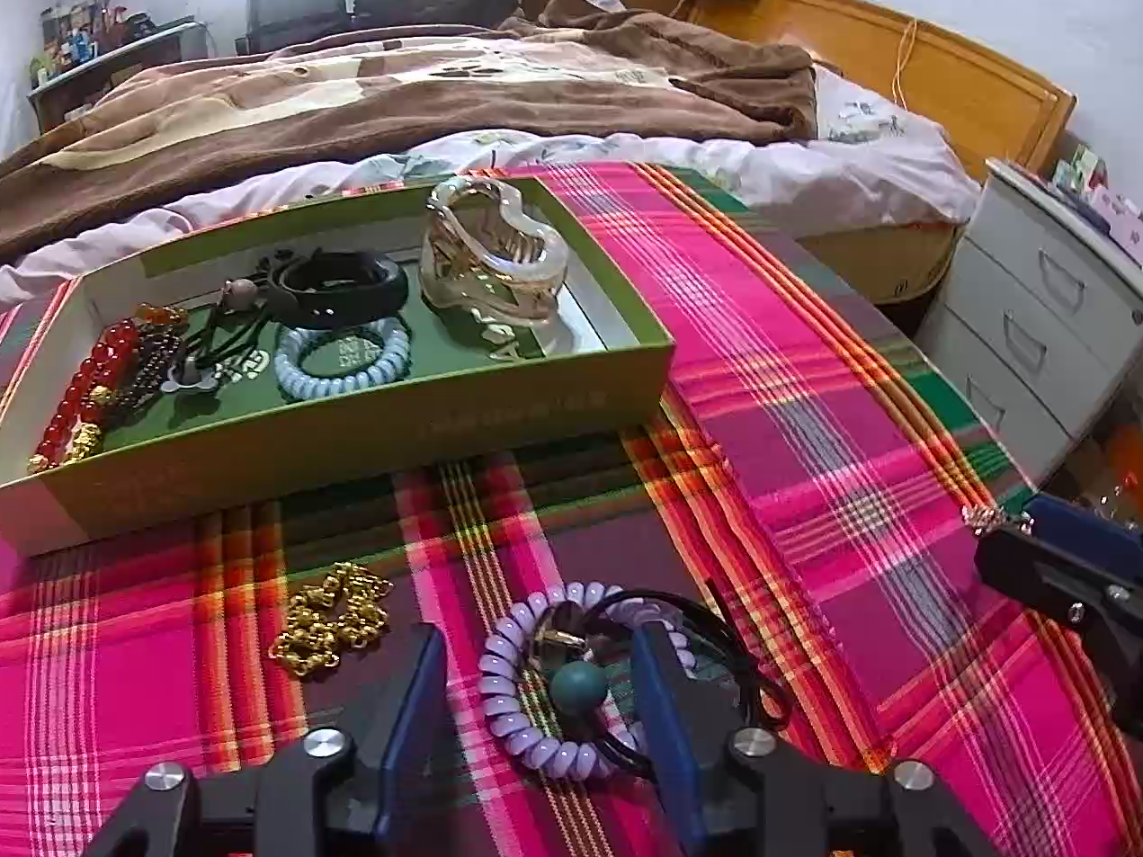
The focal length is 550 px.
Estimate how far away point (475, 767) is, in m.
0.118
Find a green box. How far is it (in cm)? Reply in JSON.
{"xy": [195, 458], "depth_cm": 13.4}
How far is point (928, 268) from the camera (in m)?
0.746
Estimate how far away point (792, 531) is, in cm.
16.6
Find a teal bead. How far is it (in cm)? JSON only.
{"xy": [580, 685], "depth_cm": 11.9}
